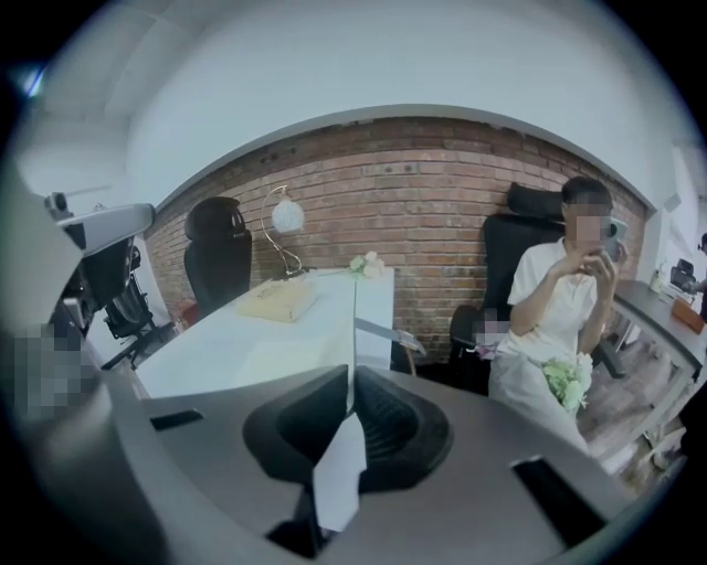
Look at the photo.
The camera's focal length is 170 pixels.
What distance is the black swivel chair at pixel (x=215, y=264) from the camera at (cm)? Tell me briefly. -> That's 52.5 centimetres.
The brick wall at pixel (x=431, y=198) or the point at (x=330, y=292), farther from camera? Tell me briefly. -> That's the brick wall at pixel (x=431, y=198).
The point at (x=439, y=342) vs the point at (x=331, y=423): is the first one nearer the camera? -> Nope
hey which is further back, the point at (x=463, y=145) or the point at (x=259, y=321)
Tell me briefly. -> The point at (x=463, y=145) is farther.
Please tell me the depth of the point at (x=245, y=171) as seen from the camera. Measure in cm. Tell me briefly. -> The camera is 76.5 centimetres from the point at (x=245, y=171).
